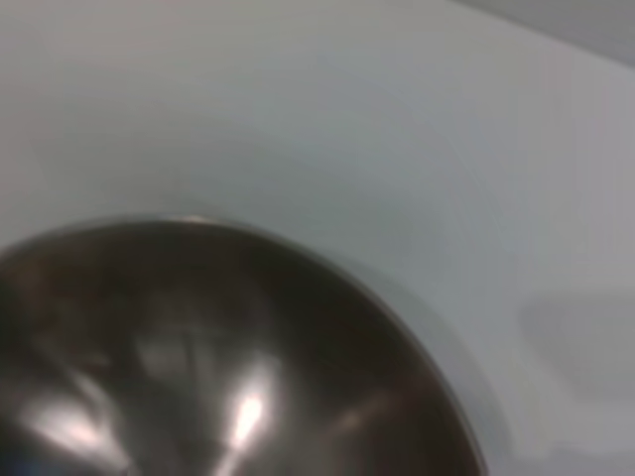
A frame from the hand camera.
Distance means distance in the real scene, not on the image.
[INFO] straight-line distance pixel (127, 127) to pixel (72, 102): 4 cm
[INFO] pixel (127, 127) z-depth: 35 cm
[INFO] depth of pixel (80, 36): 37 cm
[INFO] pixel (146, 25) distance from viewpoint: 38 cm
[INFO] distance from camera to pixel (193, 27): 38 cm
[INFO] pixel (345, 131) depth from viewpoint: 36 cm
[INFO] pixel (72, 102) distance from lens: 35 cm
